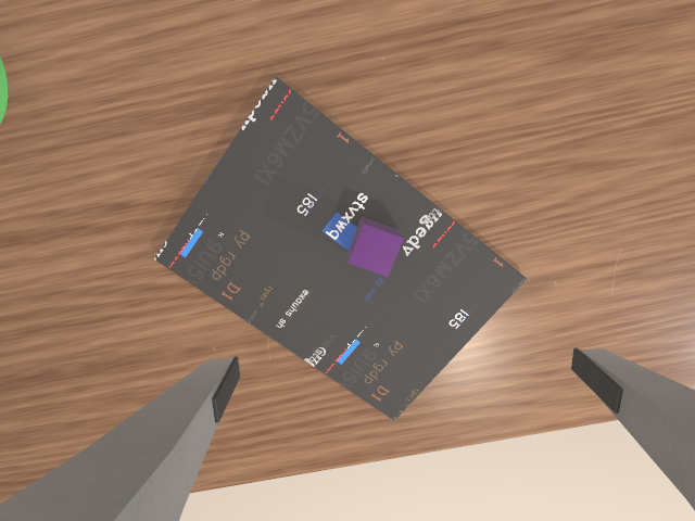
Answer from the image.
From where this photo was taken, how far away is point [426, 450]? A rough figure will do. Approx. 32 cm.
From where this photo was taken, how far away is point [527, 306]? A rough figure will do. Approx. 28 cm.
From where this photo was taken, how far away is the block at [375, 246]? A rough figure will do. Approx. 24 cm.
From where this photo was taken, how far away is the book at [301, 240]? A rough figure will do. Approx. 26 cm.
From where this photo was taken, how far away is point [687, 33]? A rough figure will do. Approx. 24 cm.
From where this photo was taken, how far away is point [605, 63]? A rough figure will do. Approx. 24 cm.
